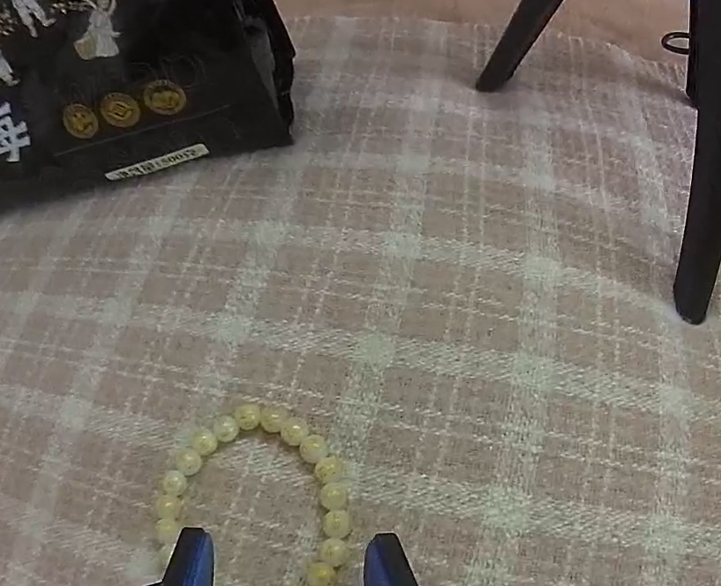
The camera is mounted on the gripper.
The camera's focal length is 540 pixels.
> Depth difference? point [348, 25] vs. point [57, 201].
1.8 inches
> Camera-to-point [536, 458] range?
5.5 inches
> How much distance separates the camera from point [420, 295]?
6.8 inches
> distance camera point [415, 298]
6.8 inches
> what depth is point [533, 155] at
8.1 inches
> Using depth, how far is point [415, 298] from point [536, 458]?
2.4 inches
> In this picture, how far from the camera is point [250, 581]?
5.0 inches
